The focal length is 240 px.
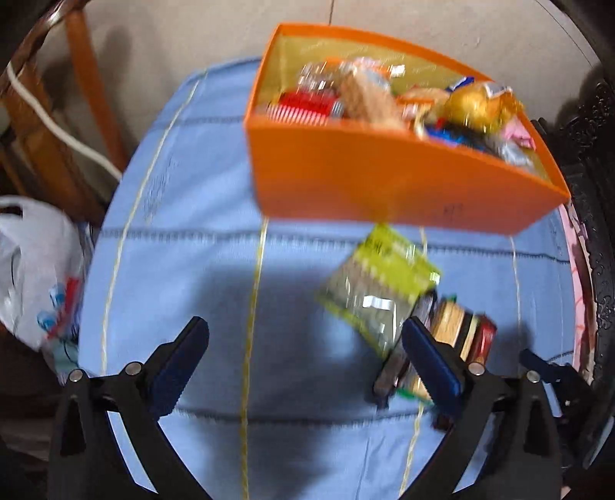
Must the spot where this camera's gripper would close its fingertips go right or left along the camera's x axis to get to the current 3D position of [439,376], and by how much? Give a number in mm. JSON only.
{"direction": "right", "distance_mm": 50}

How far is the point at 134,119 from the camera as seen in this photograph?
387 millimetres

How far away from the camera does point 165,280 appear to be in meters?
0.196

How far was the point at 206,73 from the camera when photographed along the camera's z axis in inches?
11.68

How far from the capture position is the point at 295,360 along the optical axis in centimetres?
18.2

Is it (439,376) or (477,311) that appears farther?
(477,311)

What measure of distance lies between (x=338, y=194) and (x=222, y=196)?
0.122 m

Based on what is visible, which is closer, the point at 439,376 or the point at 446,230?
the point at 439,376

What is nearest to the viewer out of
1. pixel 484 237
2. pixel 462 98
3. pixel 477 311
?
pixel 462 98

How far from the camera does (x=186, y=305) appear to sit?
0.627 ft

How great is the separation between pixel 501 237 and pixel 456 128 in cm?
16.5

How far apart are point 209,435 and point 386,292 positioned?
7.95 inches

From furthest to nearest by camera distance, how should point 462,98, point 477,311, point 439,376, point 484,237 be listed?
point 484,237 → point 477,311 → point 462,98 → point 439,376

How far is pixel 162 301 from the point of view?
0.623ft

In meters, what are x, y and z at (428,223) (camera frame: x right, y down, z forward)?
(0.126, -0.030, 0.217)

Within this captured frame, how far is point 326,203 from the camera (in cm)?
18.9

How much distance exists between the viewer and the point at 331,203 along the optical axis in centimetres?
19.0

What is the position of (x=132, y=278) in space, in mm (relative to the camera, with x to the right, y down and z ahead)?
(-175, 26, 194)

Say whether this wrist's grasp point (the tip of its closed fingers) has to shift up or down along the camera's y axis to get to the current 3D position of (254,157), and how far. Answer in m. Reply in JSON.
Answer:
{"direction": "up", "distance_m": 0.094}

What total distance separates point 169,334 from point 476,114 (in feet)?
1.144

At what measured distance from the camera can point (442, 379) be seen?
0.215 ft

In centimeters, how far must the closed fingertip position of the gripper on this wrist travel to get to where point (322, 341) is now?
7.2

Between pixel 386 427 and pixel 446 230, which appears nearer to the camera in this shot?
pixel 386 427

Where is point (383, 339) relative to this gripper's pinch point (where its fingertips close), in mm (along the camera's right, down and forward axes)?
(59, 29, 30)

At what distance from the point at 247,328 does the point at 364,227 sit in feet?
0.467

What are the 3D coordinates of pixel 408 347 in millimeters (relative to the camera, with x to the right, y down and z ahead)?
(48, 44, 96)

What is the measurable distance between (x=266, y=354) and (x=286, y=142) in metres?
0.160
